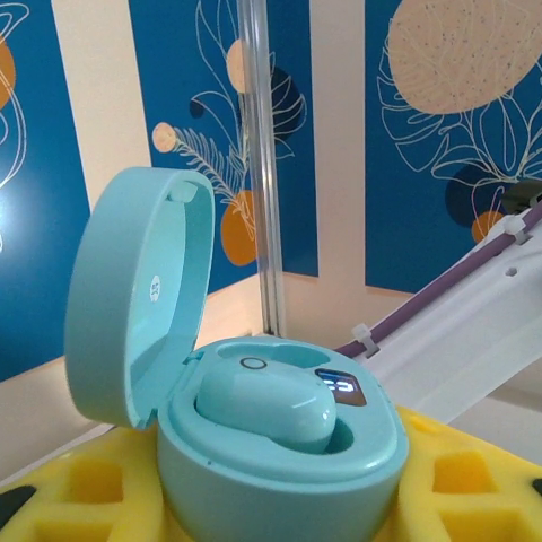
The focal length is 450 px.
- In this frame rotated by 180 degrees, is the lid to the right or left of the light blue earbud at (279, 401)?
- right
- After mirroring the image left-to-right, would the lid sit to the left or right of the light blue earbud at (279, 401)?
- right
